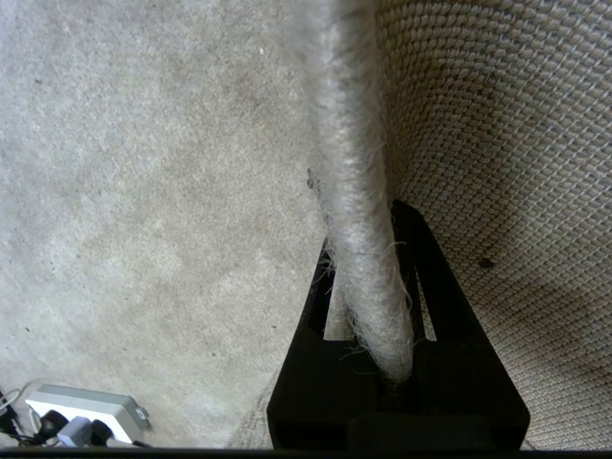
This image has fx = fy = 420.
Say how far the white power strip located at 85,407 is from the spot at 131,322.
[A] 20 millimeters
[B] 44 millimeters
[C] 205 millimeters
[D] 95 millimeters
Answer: [C] 205 millimeters
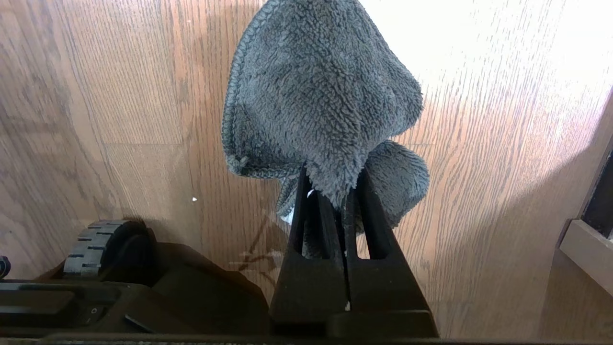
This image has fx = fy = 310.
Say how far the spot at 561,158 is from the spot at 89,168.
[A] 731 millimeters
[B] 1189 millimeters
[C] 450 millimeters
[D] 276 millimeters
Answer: [A] 731 millimeters
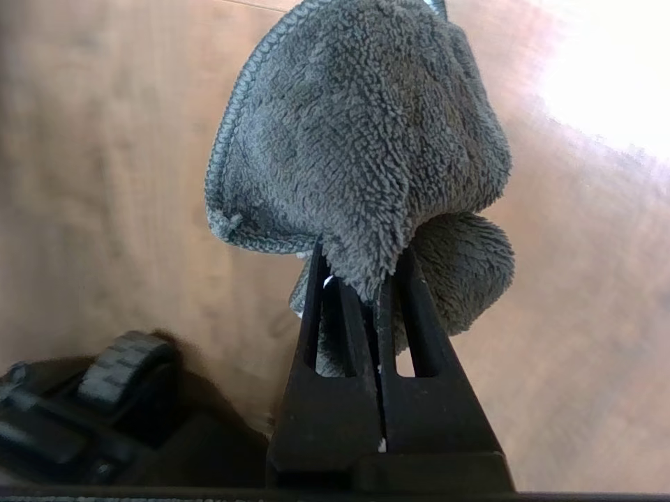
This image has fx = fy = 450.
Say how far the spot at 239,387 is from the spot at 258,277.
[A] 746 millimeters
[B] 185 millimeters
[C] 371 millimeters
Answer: [B] 185 millimeters
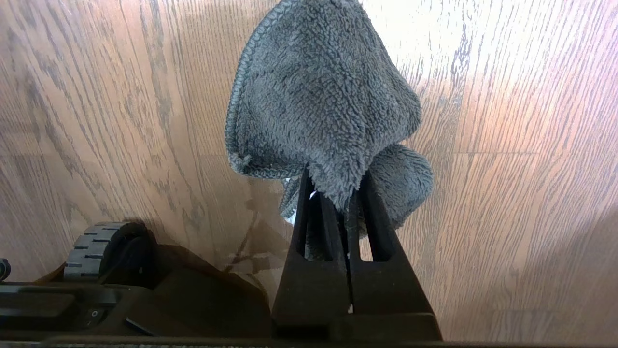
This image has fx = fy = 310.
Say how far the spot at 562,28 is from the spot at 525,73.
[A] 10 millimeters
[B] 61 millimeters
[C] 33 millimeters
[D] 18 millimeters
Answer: [B] 61 millimeters
